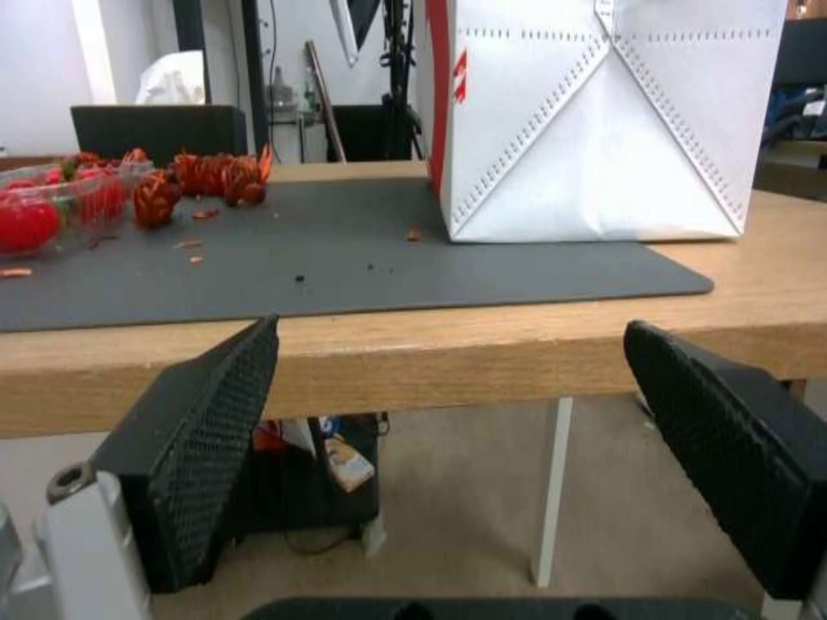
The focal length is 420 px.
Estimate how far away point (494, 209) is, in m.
0.27
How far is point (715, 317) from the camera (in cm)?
17.0
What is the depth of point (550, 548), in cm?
97.5
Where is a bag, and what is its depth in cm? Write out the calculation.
Position in the image: (603, 129)
Edges: (450, 121), (762, 121)
Span in pixels = 762 - 450 = 312 px
Actual span: about 19.8 cm
Depth = focal length * actual span / span in pixels = 420 * 19.8 / 312 = 26.7 cm
